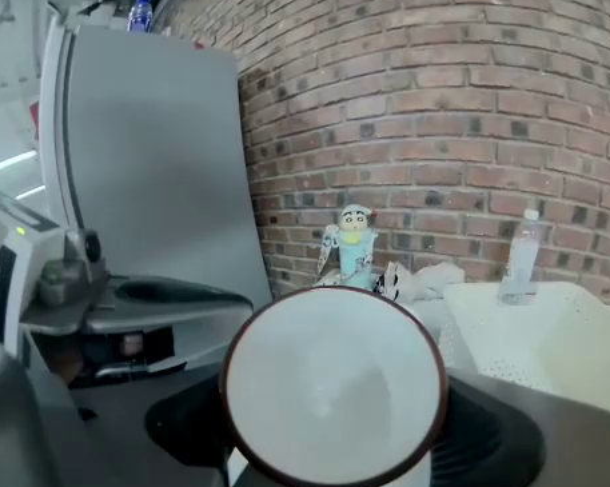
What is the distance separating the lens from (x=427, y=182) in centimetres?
42.7

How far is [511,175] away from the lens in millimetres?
302

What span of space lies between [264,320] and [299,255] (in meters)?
0.658

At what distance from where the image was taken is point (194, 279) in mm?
549

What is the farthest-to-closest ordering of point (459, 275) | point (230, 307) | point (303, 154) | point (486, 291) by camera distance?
1. point (303, 154)
2. point (459, 275)
3. point (486, 291)
4. point (230, 307)

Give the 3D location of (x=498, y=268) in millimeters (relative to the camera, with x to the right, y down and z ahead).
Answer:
(483, 51, 365)

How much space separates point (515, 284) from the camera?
299 millimetres

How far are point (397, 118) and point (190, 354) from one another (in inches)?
22.31

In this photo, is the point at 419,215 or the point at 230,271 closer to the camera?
the point at 419,215

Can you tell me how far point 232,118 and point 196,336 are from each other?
0.701 m

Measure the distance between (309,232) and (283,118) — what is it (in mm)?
384

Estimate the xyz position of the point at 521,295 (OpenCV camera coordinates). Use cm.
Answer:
(47.8, 10.4, 28.5)

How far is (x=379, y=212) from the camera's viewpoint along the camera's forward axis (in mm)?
524

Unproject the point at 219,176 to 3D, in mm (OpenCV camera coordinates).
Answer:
(-260, -203, 599)

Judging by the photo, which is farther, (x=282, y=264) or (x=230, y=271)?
(x=282, y=264)

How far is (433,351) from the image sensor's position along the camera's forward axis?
0.063 m

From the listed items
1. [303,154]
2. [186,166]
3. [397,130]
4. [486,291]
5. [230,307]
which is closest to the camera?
[230,307]

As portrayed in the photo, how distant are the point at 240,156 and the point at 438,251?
2.185ft

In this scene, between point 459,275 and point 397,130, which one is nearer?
point 459,275

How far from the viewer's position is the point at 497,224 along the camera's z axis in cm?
34.9

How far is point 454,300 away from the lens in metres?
0.197

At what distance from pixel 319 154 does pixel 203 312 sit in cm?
56.6

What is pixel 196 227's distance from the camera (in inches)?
21.76
